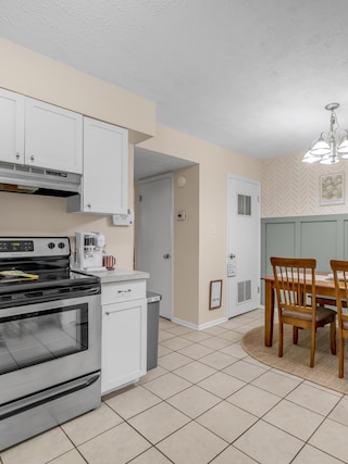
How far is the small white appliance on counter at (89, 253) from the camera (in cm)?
237.1
